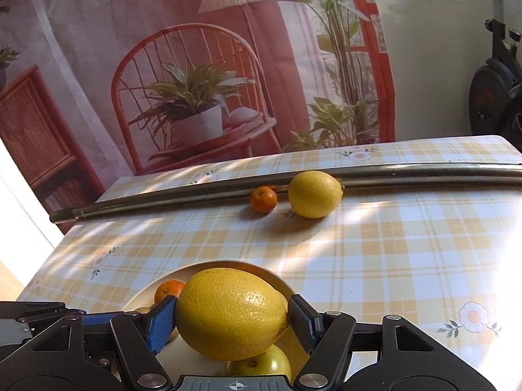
### Give your best guess for how wide the yellow lemon-coloured fruit seen at x=230, y=315 is. Use a full sentence.
Edge to edge, the yellow lemon-coloured fruit seen at x=230, y=315 spans 1.9 inches.

### So how far away from us is the long metal pole in this picture? Use a full sentence.
In camera coordinates, the long metal pole has a depth of 11.3 inches.

